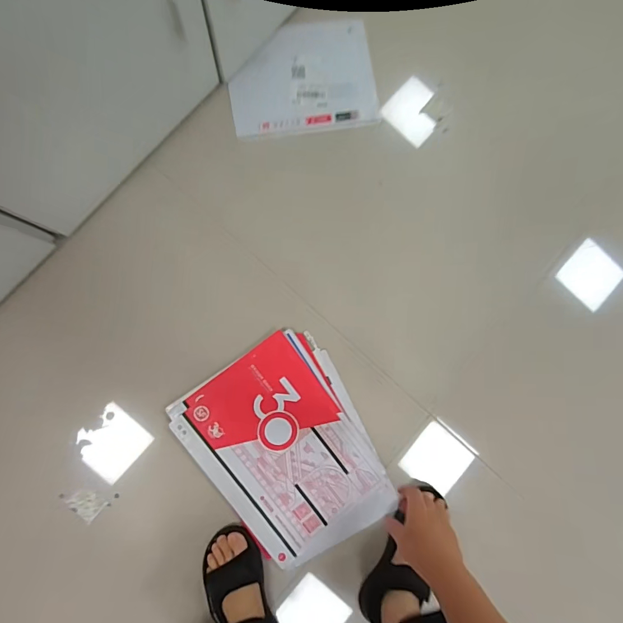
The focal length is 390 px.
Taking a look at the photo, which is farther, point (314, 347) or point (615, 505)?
point (615, 505)

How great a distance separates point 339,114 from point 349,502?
28.62 inches

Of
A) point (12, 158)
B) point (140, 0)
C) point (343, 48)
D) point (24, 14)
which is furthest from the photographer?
point (343, 48)

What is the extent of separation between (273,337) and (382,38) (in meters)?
1.319

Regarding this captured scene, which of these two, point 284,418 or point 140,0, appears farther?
point 284,418

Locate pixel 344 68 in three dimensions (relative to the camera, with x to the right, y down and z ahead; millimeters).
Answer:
(63, -472, 757)

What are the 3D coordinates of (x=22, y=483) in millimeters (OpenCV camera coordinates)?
(-763, 455, 1031)

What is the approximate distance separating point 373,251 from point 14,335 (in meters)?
0.753

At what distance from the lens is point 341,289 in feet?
3.039

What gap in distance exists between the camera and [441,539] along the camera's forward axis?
0.423 meters

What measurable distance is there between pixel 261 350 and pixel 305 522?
1.050ft

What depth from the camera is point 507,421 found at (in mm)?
1977

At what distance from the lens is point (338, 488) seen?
2.317ft

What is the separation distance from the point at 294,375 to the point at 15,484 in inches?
34.15

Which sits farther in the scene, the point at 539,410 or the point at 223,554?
the point at 539,410

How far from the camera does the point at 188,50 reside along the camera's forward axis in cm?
57.9

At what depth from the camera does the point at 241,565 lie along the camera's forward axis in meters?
0.667

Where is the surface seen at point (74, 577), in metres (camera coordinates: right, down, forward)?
(-0.623, 0.701, 1.027)

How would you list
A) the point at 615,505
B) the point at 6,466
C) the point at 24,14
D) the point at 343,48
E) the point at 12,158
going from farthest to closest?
the point at 615,505, the point at 6,466, the point at 343,48, the point at 12,158, the point at 24,14

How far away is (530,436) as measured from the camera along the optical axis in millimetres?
1919

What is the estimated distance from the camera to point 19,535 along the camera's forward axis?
1053 mm

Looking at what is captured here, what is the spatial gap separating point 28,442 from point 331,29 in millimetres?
1168

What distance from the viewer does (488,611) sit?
1.130 ft
